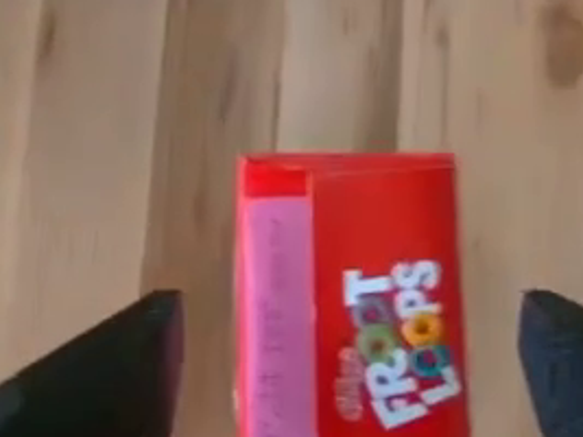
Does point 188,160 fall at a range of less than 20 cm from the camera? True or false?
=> False
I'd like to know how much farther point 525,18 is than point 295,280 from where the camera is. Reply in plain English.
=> My estimate is 14.4 cm.
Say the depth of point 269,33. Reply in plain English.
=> Depth: 26.2 cm.
